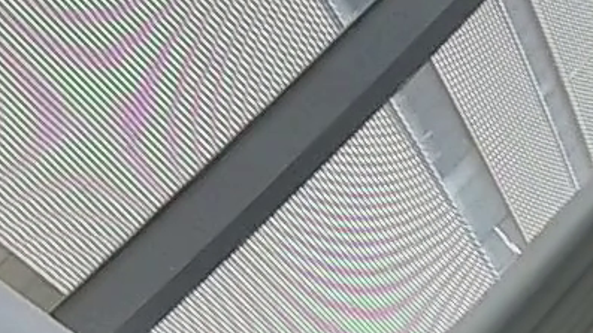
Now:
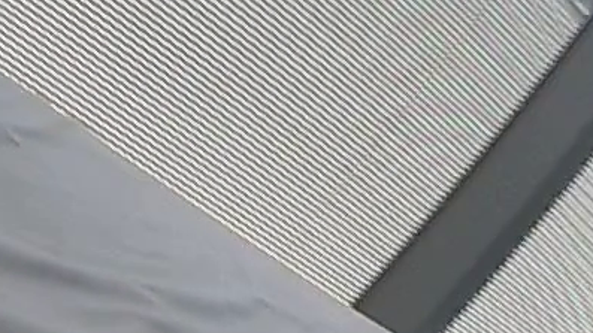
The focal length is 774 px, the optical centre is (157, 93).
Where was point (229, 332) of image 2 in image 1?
out of view
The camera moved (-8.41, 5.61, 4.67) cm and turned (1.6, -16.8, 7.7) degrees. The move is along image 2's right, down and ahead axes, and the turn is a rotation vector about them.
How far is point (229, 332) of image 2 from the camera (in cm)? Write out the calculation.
Same point in image 1: out of view, so can't triangulate
Depth by eye ≈ 74.2 cm
